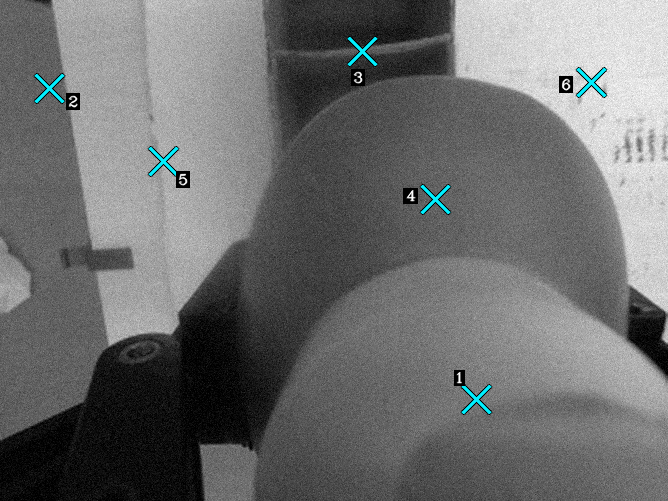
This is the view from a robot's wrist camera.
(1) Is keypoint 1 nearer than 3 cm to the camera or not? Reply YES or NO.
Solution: NO.
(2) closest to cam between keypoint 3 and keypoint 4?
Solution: Looking at keypoint 3 and keypoint 4, what sits nearer the lens is keypoint 4.
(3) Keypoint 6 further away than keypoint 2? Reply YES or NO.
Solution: NO.
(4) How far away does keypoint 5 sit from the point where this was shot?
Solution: From where the picture was taken, keypoint 5 is about 42.8 cm away.
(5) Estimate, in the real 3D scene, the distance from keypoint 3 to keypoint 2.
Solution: A straight line from keypoint 3 to keypoint 2 would be 117.5 cm long.
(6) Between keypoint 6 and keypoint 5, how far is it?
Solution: The actual distance between keypoint 5 and keypoint 6 is close to 39.5 cm.
